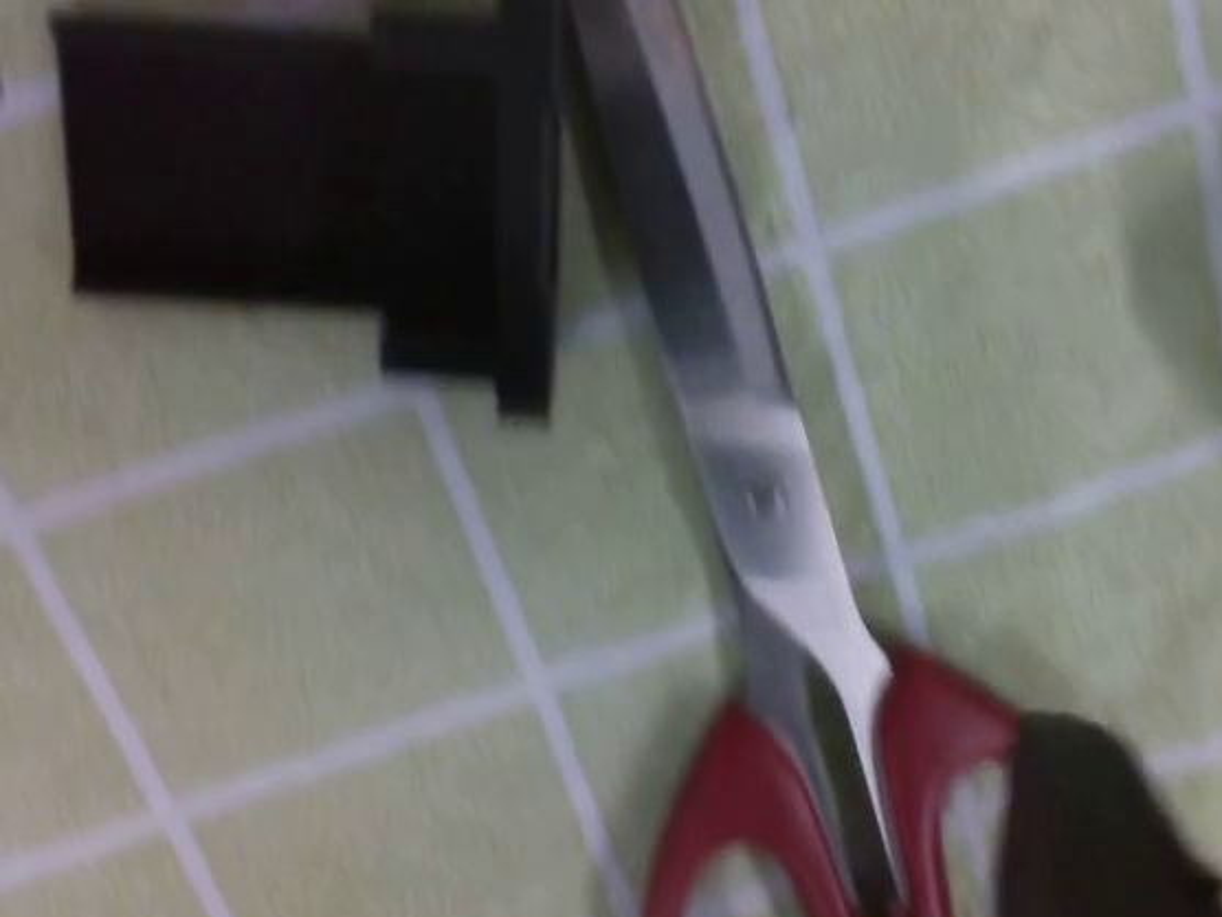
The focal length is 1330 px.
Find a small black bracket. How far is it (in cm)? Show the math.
Pixel: (256, 163)
Edge pixels: (71, 207), (557, 207)
Apparent size = 557 - 71 = 486 px
Physical size ≈ 5.1 cm
Distance = focal length × physical size / apparent size = 1330 × 5.1 / 486 = 14.0 cm
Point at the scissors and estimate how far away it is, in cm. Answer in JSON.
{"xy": [919, 724], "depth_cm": 16.3}
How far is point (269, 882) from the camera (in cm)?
16.9
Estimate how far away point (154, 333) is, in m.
0.149
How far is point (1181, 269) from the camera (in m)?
0.159
